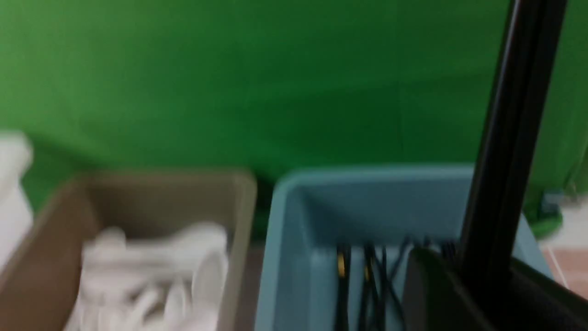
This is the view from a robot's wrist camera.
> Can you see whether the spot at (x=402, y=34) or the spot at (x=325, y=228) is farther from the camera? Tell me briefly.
The spot at (x=325, y=228), by depth.
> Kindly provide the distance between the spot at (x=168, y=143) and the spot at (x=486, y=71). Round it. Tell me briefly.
Approximately 31 centimetres.
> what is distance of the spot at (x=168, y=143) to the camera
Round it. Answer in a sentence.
I'd estimate 42 centimetres.
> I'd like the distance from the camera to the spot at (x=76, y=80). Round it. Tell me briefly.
Depth: 39 centimetres.
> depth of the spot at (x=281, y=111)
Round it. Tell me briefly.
Approximately 39 centimetres.
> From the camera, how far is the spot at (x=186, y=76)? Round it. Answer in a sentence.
That's 38 centimetres.
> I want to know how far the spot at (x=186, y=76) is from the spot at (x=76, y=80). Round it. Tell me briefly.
11 centimetres or so.
